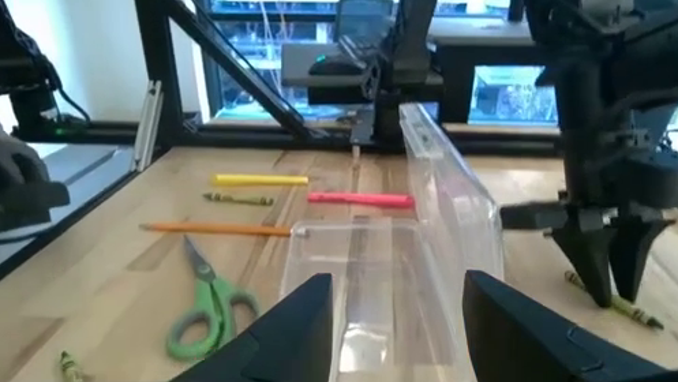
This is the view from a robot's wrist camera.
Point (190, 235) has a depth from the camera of 48.6cm.
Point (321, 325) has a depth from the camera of 8.5cm.
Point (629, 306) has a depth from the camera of 36.2cm.
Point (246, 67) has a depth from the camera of 71.9cm.
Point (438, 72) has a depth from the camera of 98.3cm.
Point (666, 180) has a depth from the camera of 31.0cm.
